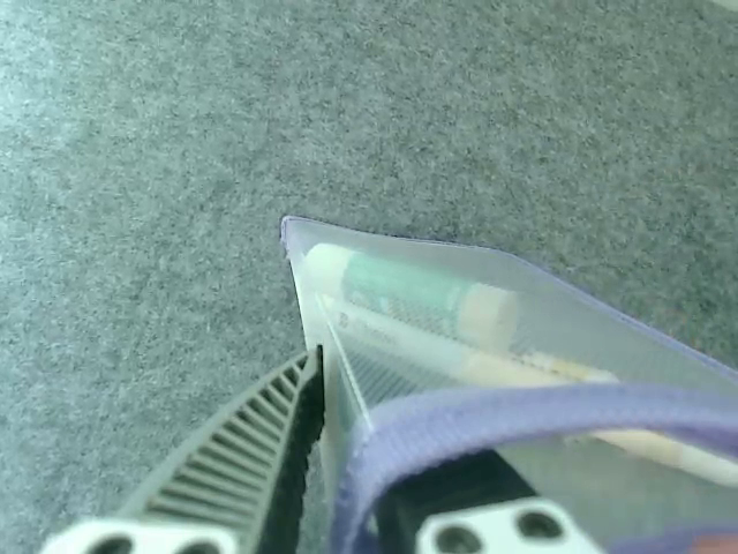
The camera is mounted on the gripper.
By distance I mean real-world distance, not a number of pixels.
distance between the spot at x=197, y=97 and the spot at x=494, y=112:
18 centimetres
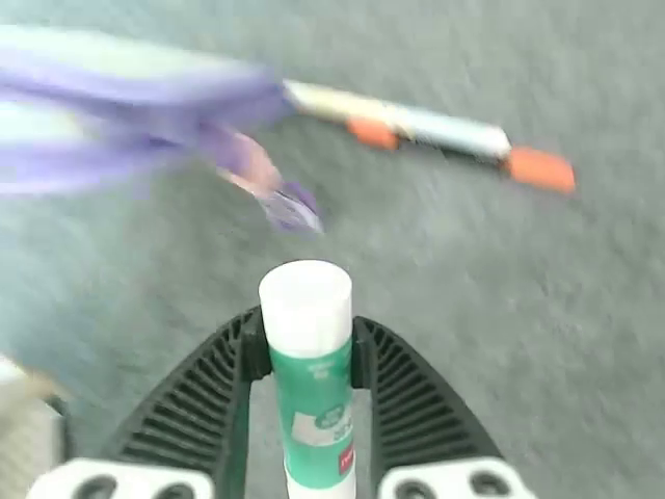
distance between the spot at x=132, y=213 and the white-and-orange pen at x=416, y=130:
18 centimetres
